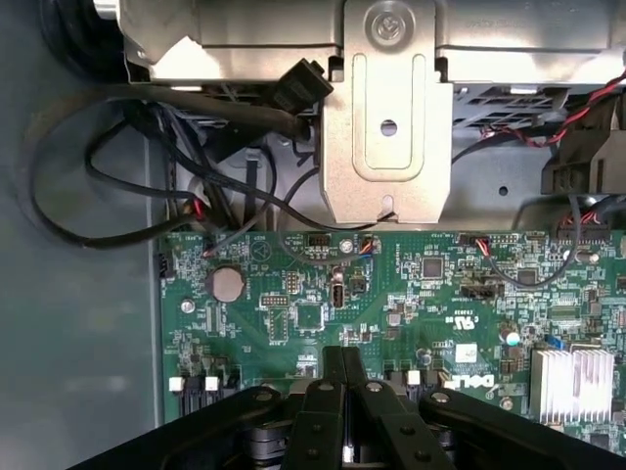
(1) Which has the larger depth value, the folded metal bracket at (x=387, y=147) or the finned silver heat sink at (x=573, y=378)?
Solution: finned silver heat sink
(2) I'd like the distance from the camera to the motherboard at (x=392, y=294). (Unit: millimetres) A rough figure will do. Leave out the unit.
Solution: 233
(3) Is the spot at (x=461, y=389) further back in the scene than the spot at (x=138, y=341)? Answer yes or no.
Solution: Yes
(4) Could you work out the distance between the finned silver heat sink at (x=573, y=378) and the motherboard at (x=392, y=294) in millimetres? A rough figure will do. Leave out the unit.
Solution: 119
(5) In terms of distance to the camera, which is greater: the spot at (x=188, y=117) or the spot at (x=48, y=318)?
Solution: spot at (x=188, y=117)
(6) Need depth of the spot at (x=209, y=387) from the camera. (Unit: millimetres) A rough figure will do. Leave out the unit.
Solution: 216
